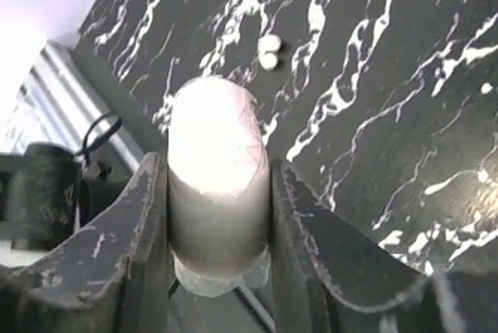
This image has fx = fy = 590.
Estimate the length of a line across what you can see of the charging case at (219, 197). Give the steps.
Actual size ≈ 5.7 cm
Edges: (216, 76), (222, 292)
Apparent size = √((222 - 216)² + (292 - 76)²) = 216 px
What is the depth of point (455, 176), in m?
0.380
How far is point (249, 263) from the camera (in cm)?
13.2
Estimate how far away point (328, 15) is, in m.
0.486
